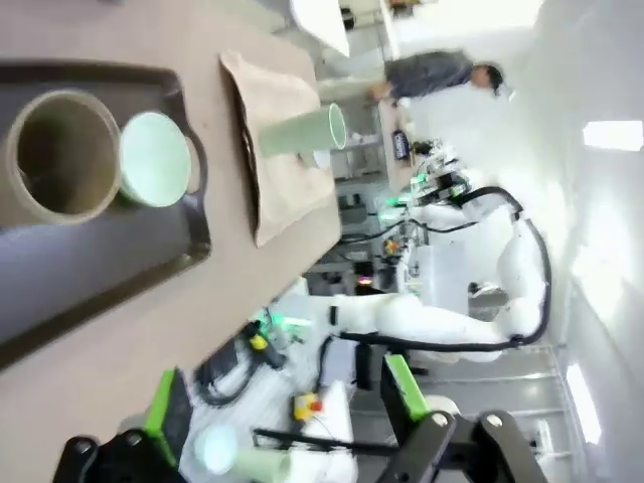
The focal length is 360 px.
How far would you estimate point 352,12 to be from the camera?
321.4 centimetres

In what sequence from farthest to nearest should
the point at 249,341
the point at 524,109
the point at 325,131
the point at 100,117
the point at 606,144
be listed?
the point at 524,109, the point at 606,144, the point at 249,341, the point at 325,131, the point at 100,117

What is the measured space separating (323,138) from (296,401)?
809 mm

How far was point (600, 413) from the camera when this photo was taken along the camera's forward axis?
219.7cm

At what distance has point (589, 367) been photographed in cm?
262.8

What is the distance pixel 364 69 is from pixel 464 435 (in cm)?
390.2

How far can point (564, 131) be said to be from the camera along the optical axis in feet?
10.826

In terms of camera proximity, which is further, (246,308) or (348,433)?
(348,433)

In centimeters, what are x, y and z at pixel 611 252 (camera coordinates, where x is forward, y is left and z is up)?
(236.4, -251.0, -2.3)

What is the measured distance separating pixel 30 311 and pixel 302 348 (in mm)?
859

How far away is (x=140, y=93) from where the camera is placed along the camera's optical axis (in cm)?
42.7

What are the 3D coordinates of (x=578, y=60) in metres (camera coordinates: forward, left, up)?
(2.492, -2.517, 1.799)

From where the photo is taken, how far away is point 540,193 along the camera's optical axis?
4.491 m

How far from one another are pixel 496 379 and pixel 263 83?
399.2 cm

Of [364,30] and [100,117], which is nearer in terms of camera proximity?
[100,117]

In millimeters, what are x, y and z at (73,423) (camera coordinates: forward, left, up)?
(310, 266, -192)

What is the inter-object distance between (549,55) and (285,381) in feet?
14.509

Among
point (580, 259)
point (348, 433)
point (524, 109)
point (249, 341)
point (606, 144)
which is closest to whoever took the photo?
point (249, 341)

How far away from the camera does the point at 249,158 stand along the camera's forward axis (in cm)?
67.7

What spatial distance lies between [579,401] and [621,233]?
1.669 metres

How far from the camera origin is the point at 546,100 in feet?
12.086

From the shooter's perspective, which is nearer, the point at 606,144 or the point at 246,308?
the point at 246,308

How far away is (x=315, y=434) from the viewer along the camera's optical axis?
42.69 inches
